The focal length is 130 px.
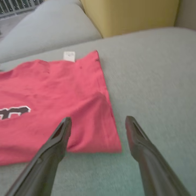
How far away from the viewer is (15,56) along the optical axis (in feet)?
1.925

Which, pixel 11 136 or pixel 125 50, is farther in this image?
pixel 125 50

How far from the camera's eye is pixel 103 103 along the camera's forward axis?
0.637ft

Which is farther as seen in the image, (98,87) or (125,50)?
(125,50)

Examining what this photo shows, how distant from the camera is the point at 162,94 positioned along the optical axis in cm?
22.5

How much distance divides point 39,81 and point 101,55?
162 millimetres

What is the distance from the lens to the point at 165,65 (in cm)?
28.0

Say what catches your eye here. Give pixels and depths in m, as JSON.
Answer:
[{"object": "jersey", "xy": [30, 108], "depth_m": 0.229}, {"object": "yellow cushion", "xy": [128, 16], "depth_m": 0.545}]

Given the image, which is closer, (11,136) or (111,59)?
(11,136)

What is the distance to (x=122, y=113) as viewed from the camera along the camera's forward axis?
207 millimetres

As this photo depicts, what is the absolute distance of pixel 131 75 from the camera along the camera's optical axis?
10.56 inches

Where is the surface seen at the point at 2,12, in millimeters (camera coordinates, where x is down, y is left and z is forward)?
(-2164, 2412, 3272)

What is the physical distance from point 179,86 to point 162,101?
0.049 meters

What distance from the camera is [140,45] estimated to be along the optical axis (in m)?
0.365

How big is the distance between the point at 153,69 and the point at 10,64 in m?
0.393

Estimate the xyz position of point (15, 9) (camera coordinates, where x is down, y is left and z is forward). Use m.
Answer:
(-2.240, 2.063, 3.297)

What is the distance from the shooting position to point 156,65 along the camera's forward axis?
28.3cm

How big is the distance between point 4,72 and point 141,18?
1.757 feet
